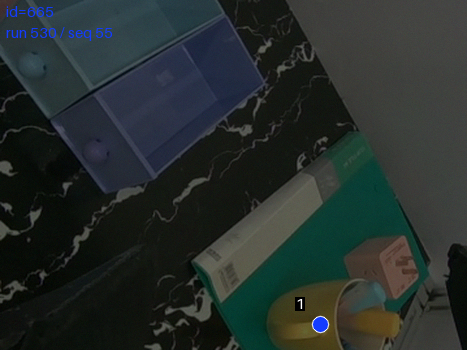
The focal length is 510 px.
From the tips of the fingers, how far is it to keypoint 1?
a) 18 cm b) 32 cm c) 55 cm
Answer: b) 32 cm
